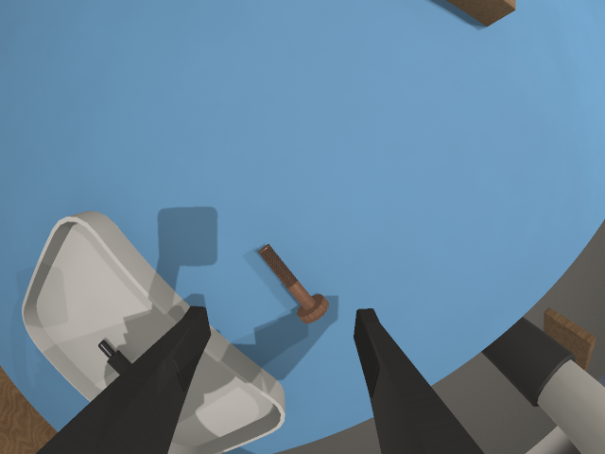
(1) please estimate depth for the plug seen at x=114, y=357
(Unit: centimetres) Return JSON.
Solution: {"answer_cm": 14.8}
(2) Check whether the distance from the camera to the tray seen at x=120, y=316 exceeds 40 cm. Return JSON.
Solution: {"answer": false}
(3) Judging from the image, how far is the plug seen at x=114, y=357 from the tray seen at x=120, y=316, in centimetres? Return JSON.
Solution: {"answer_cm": 3.5}
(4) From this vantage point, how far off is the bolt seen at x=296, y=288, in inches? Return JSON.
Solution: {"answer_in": 5.7}
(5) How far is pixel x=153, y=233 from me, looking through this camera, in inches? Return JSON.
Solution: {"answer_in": 5.8}
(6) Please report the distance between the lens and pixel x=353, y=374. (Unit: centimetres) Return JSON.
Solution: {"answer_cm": 17.7}
